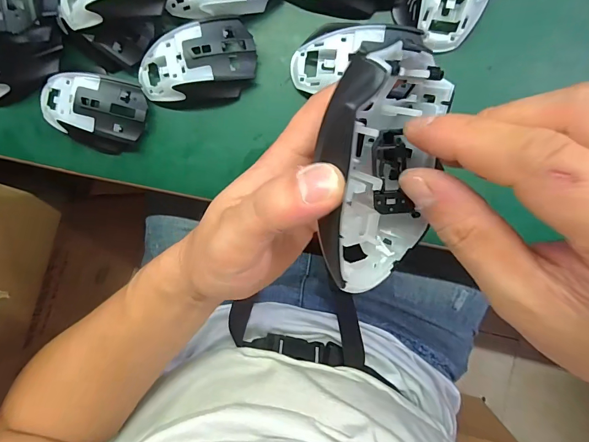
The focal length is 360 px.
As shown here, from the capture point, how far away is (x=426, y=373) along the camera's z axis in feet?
1.39

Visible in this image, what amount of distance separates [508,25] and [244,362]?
0.38 m

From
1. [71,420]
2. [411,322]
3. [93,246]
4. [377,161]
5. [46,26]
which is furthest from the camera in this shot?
[93,246]

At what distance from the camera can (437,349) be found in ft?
1.49

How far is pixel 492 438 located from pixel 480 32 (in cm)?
91.4

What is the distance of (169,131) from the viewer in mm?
343

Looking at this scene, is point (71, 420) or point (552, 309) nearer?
point (552, 309)

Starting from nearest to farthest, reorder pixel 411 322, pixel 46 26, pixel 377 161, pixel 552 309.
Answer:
1. pixel 552 309
2. pixel 377 161
3. pixel 46 26
4. pixel 411 322

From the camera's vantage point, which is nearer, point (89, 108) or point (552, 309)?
point (552, 309)

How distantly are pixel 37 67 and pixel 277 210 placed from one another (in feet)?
1.09

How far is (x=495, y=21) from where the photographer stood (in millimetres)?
322

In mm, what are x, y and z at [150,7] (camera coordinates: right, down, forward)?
(-124, -183, 282)

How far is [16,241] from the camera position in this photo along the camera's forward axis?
468 mm

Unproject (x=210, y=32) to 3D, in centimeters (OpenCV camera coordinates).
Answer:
(-7.6, -17.0, 30.4)

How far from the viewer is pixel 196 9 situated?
29.7 cm

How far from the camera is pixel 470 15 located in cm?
31.0

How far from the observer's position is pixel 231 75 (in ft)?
1.04

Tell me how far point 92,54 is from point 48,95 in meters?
0.06

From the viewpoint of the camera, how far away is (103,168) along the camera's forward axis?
0.36 metres

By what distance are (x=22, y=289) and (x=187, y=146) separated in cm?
38.9

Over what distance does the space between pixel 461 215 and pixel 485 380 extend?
1.16 meters

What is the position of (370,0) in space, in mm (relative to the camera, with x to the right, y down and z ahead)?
(66, -195, 314)
